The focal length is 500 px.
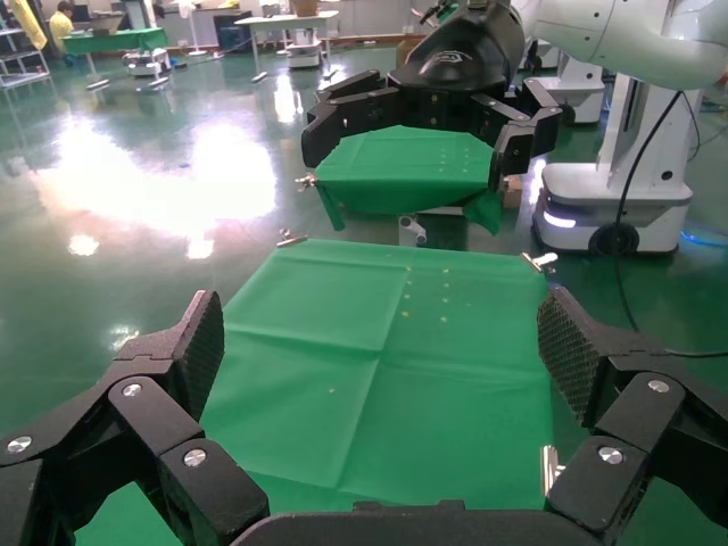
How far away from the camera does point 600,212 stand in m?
2.023

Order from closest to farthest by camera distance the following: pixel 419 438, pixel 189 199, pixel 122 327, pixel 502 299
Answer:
pixel 419 438 → pixel 502 299 → pixel 122 327 → pixel 189 199

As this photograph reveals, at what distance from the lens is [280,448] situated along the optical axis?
2.145 ft

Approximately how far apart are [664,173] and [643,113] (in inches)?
10.92

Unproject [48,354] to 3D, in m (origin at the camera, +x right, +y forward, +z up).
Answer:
(-1.100, 1.673, -0.283)

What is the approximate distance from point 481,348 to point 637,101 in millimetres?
1456

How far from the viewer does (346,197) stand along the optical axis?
1.476 m

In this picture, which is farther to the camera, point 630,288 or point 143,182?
point 143,182

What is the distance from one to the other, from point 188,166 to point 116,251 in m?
1.063

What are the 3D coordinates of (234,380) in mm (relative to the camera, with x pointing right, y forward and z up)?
(-198, 750, -165)

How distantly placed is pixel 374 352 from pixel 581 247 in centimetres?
160.2

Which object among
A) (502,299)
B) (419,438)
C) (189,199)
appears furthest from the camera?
(189,199)

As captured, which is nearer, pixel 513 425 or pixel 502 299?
pixel 513 425

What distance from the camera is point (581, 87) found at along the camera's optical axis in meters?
3.462

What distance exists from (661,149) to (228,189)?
214.2 centimetres

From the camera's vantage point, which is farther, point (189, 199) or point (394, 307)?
point (189, 199)

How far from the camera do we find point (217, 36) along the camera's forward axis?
5.996 meters

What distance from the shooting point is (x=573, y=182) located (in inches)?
82.46

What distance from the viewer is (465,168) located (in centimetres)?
147.8

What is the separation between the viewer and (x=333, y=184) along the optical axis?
145.0 centimetres

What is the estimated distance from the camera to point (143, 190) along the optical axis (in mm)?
2840

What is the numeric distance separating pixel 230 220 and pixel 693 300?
6.707ft

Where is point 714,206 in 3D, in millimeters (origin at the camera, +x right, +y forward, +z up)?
(1738, 2496, 330)
